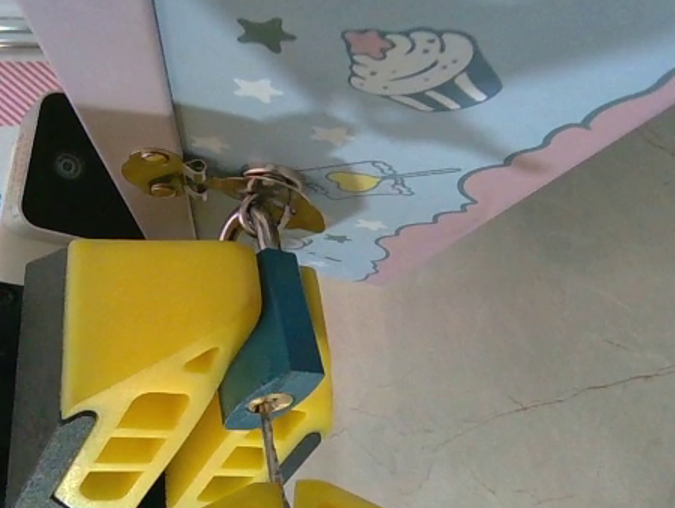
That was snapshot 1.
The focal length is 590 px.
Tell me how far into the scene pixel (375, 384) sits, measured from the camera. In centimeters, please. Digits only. 29.6
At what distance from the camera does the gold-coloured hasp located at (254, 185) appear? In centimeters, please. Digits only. 10.7
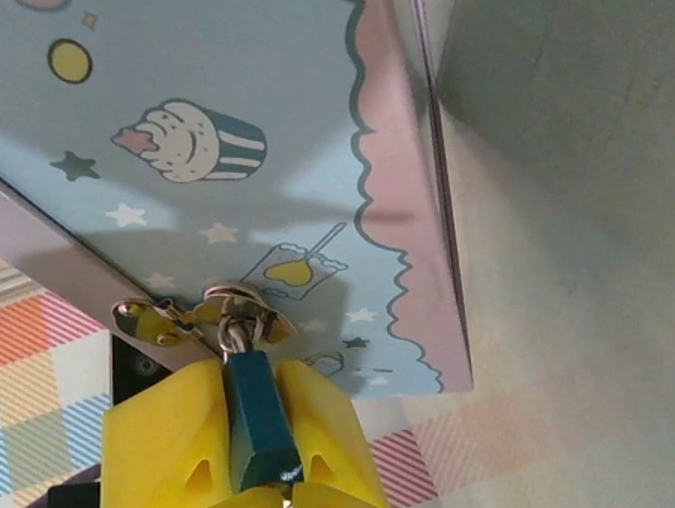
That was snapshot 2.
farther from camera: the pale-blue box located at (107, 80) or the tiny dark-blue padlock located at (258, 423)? tiny dark-blue padlock
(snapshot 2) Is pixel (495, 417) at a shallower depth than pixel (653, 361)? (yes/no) no
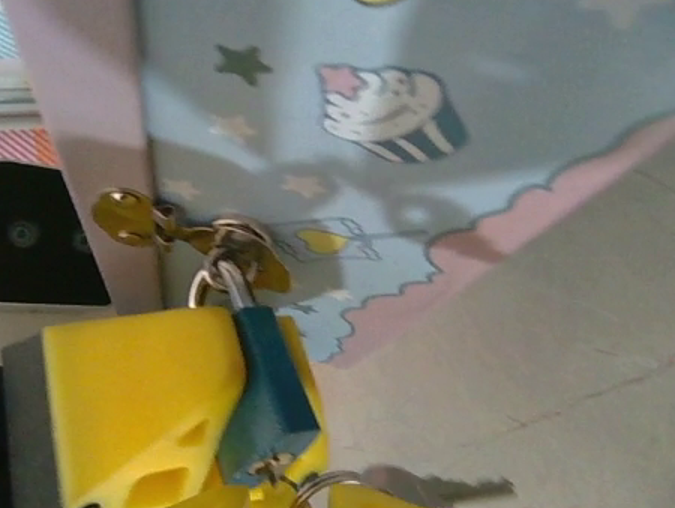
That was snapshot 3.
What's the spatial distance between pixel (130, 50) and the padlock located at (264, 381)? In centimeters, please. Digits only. 5.1
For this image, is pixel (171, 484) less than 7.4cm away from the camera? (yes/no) no
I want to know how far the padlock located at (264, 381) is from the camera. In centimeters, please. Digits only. 9.1
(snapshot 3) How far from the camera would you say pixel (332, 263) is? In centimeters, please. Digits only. 11.2
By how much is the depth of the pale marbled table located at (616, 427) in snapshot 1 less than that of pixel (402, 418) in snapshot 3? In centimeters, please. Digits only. 11.0
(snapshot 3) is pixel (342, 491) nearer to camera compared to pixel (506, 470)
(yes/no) yes
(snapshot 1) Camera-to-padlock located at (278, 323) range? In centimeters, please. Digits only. 9.3
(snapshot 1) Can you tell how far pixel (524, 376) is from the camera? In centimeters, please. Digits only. 19.0
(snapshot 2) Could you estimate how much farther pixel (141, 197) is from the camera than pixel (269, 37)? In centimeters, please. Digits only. 2.1
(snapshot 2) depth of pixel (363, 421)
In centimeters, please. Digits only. 73.8
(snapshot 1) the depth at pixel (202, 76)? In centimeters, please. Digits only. 8.0
